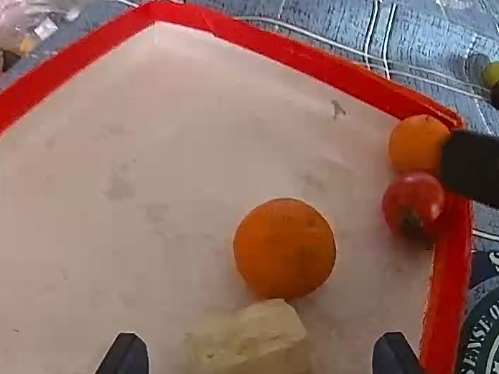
Query: Suppose the frame gets spun around a half turn. Would the orange at (283, 245) then be to the left or right of the tomato at (415, 197)?
Result: right
Query: If the orange at (283, 245) shifted slightly right in the frame, would the horizontal distance between the orange at (283, 245) and the tomato at (415, 197) shrink?
Result: yes
